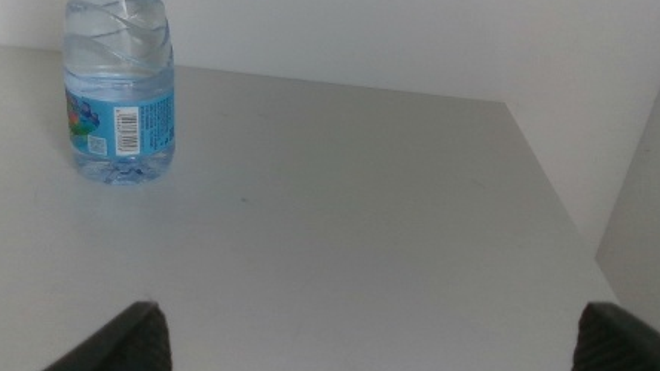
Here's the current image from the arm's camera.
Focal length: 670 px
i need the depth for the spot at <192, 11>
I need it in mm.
roughly 610 mm
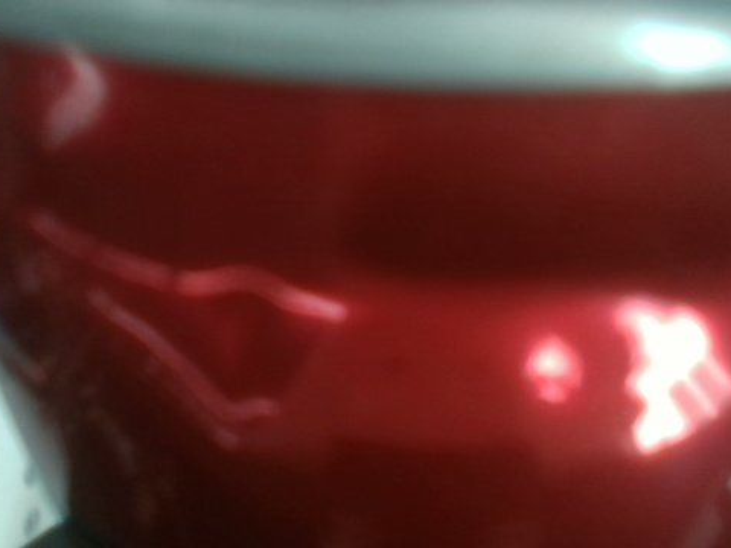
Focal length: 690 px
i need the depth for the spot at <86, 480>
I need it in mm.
roughly 183 mm
